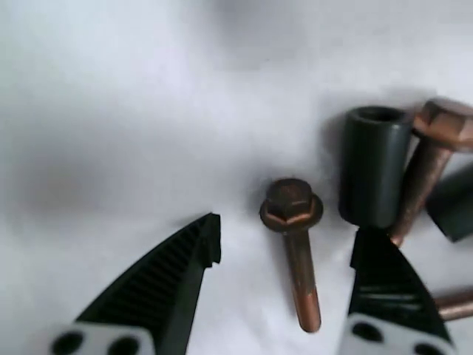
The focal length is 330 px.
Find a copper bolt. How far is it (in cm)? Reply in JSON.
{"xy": [455, 306], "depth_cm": 14.3}
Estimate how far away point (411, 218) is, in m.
0.117
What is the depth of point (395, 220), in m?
0.118
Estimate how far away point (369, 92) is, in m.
0.110
